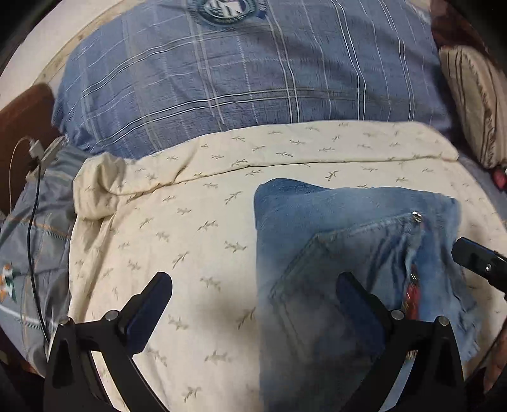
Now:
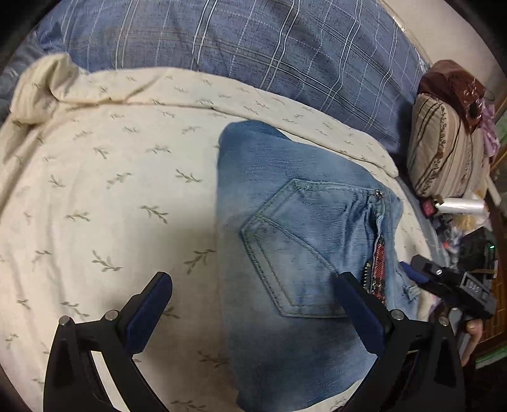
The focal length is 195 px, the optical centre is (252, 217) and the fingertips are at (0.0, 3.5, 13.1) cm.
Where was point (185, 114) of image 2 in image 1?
[225, 181]
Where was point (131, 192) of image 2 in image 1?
[191, 268]
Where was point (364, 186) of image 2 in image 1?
[399, 212]
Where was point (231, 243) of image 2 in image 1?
[264, 306]
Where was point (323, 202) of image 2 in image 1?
[348, 250]
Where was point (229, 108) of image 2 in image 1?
[263, 161]
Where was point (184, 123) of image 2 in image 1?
[226, 192]
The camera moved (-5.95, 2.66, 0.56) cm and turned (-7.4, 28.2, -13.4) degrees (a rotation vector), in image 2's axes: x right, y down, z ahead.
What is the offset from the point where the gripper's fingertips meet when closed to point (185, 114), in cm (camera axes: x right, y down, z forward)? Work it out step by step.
Match in image 1: (225, 181)
Lens distortion: too large to triangulate
Estimated depth ≈ 22.0 cm
Right of the camera ≈ -8.9 cm
Down from the camera ≈ -13.5 cm
Offset = (right, down, depth) - fingertips = (-8.9, -13.5, 22.0) - (0.0, 3.5, 13.1) = (-8.9, -17.0, 8.9) cm
Between the fingers? no
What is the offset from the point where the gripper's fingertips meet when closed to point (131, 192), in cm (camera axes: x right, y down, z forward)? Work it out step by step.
Match in image 1: (191, 268)
Lens distortion: too large to triangulate
Estimated depth ≈ 14.3 cm
Right of the camera ≈ -10.5 cm
Down from the camera ≈ -2.1 cm
Offset = (right, down, depth) - fingertips = (-10.5, -2.1, 14.3) - (0.0, 3.5, 13.1) = (-10.5, -5.6, 1.2) cm
Between the fingers? no
